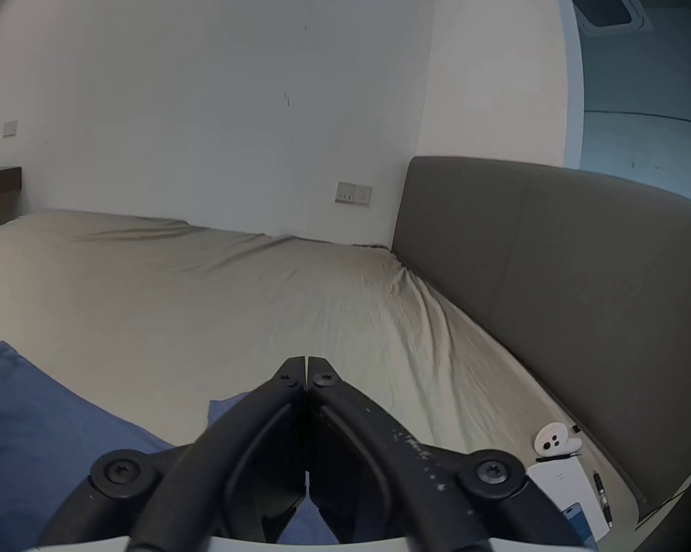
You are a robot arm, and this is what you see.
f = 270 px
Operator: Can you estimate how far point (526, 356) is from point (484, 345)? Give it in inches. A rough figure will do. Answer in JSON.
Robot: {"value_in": 5}
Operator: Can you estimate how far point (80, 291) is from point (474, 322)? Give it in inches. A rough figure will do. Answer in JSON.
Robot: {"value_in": 44}
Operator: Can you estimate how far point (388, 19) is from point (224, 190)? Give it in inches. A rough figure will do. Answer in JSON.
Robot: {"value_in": 48}
